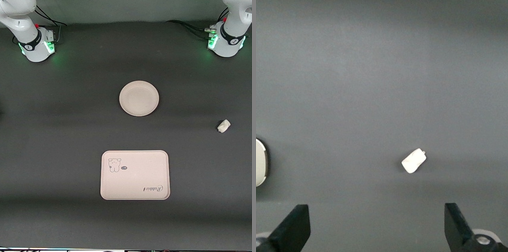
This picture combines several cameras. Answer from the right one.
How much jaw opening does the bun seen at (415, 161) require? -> 38 mm
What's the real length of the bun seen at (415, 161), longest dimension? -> 67 mm
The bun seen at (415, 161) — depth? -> 583 mm
